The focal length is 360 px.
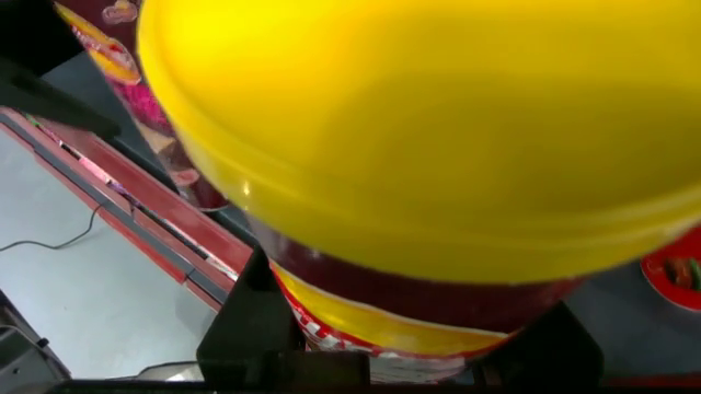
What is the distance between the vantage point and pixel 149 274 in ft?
3.982

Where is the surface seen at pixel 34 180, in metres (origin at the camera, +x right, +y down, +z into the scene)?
(-1.185, -0.067, 1.365)

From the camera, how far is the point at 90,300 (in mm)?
1194

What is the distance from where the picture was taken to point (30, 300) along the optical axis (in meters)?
1.205

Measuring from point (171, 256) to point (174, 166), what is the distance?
1.039m

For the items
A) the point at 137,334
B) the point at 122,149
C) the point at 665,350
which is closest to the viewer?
the point at 665,350

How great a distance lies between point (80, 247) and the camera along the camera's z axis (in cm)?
126.9

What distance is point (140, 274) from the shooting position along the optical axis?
1.216 m

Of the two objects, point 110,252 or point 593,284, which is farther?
point 110,252

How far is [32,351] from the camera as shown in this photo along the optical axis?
452mm

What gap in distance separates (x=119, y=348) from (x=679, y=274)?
135.4 centimetres

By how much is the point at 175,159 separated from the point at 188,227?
11.3 cm

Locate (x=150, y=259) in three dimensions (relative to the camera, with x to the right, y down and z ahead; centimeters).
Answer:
(-67.4, 21.3, 123.2)

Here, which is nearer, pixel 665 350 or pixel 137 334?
pixel 665 350

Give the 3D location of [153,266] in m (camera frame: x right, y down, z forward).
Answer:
(-0.658, 0.233, 1.222)

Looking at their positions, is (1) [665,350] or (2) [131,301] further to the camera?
(2) [131,301]

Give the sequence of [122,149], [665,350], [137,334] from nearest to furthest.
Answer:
[665,350]
[122,149]
[137,334]

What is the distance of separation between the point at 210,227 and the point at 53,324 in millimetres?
1242

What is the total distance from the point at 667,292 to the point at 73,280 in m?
1.523

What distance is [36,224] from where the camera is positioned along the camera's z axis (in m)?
1.295

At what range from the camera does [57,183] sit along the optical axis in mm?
1356

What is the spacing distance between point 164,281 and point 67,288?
0.335 m

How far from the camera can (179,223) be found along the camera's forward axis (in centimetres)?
35.3
